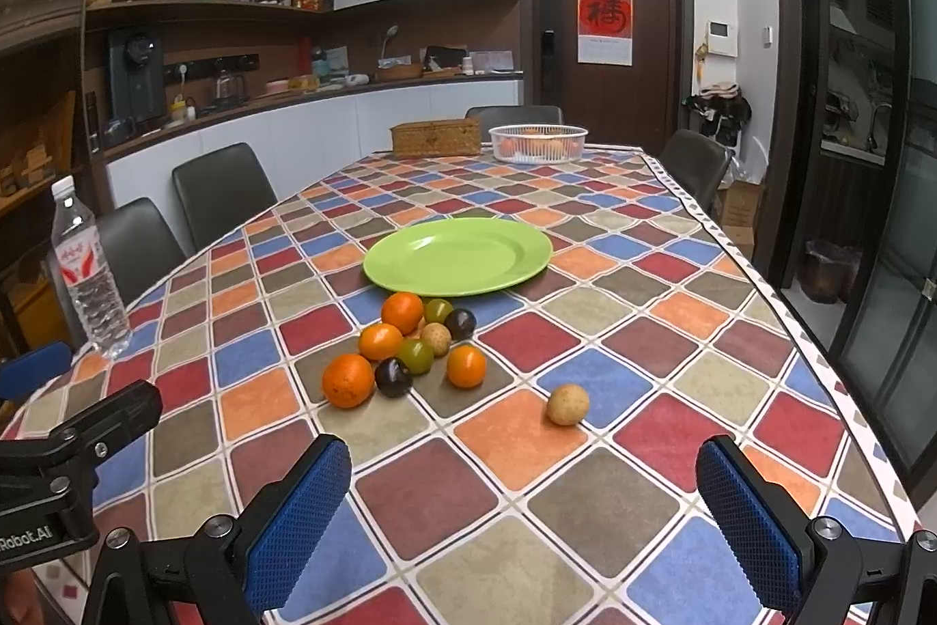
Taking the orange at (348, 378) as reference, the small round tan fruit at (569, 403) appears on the right side in the photo.
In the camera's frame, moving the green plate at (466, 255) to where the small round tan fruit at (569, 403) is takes 0.10m to the right, 0.13m down and 0.23m back.
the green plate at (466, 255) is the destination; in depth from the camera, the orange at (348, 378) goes farther
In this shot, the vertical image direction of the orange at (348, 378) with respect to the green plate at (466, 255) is down.
